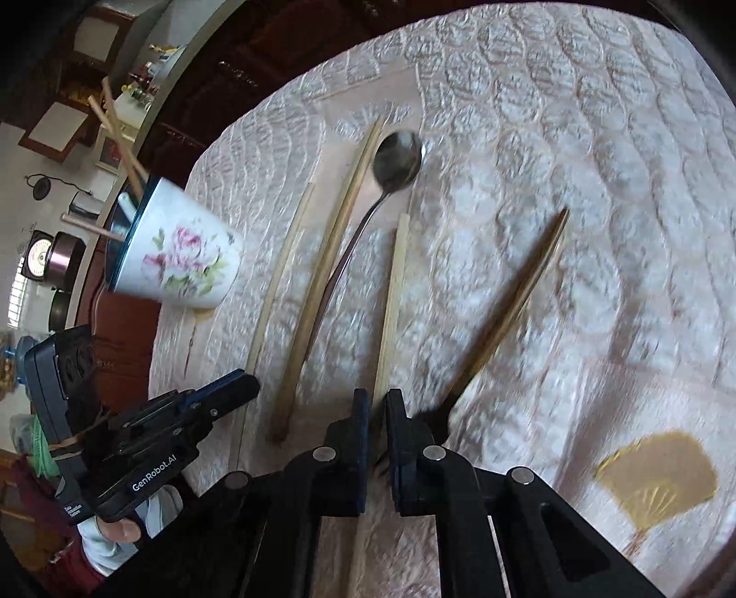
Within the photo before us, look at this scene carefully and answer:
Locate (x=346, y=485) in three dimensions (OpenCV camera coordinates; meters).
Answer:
(-0.007, 0.045, 0.072)

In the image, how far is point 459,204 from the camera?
12.9 cm

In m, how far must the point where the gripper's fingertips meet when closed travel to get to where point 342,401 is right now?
0.021

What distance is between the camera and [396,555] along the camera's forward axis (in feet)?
0.335

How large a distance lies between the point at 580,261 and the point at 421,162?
105mm

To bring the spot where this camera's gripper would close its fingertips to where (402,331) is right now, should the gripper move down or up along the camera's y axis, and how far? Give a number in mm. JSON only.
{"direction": "up", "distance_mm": 34}

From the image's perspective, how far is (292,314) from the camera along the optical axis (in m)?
0.181

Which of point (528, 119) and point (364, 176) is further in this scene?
point (364, 176)

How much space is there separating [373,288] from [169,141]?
1168 mm

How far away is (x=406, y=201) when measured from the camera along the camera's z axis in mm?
150

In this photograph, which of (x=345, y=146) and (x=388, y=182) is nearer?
(x=388, y=182)

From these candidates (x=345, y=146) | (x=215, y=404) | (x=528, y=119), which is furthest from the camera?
(x=345, y=146)

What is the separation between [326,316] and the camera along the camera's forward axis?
163 mm

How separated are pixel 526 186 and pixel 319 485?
151mm

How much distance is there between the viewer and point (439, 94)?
0.451 feet

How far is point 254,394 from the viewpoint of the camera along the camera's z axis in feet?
0.598

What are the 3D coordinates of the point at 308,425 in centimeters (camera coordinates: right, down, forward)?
(-3.5, 5.6, 15.2)

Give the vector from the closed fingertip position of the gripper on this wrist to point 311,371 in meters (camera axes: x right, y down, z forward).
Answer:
(-0.035, -0.011, 0.031)

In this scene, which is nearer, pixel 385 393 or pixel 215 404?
pixel 385 393

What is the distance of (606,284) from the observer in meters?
0.084

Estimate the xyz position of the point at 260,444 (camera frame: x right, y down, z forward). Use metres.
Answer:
(-0.076, 0.081, 0.172)

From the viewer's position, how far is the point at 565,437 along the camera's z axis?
81mm

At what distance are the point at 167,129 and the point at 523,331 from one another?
1.199 m

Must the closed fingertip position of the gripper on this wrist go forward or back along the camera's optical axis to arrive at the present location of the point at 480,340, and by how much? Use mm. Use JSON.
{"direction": "back", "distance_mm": 18}

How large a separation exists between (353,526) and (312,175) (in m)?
0.247

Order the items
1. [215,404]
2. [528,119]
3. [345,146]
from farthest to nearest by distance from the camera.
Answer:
[345,146]
[215,404]
[528,119]

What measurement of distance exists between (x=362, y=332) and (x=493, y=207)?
9.2 centimetres
